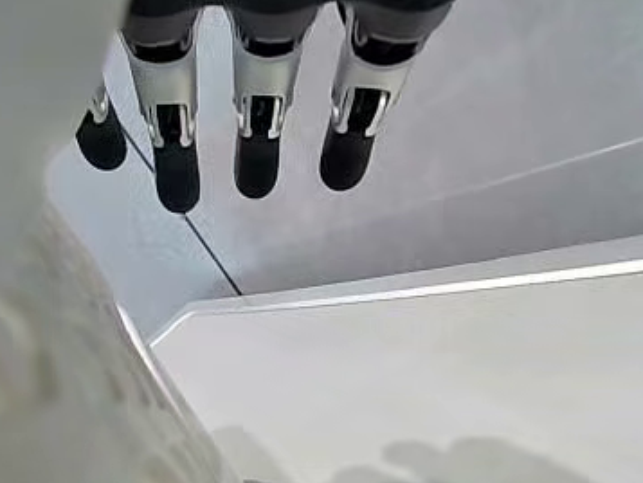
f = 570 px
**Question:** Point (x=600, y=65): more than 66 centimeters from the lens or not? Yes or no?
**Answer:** no

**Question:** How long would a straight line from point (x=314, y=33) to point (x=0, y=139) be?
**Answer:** around 33.7 centimeters

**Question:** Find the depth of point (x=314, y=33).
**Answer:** around 38.3 centimeters

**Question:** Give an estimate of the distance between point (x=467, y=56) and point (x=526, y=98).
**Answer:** around 3.7 centimeters

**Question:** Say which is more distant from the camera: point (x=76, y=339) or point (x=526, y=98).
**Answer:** point (x=526, y=98)

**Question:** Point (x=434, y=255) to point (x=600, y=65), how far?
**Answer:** around 15.3 centimeters

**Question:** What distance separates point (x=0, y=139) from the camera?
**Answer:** around 6.8 centimeters

